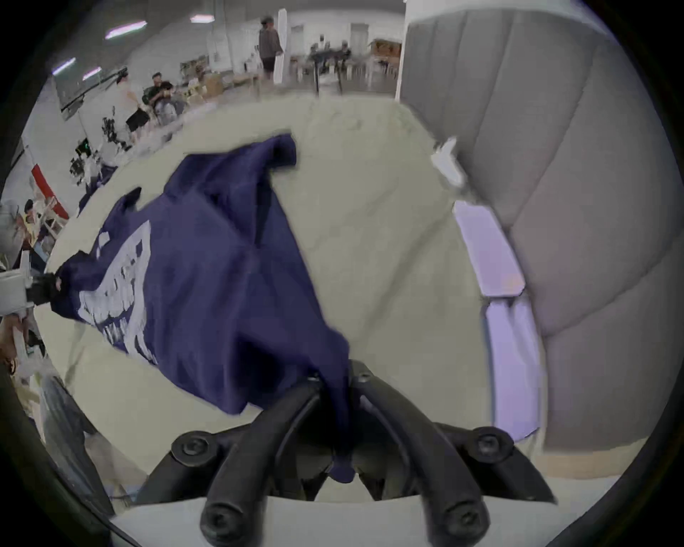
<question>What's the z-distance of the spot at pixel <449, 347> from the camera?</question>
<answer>17.4 centimetres</answer>
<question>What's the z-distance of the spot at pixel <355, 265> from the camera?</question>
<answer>21.6 centimetres</answer>
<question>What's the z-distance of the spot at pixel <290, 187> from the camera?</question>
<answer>27.9 centimetres</answer>
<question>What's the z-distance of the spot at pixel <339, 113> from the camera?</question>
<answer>46.6 centimetres</answer>
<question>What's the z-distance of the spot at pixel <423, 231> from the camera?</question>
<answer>24.3 centimetres</answer>
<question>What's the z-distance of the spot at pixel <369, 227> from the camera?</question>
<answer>24.2 centimetres</answer>
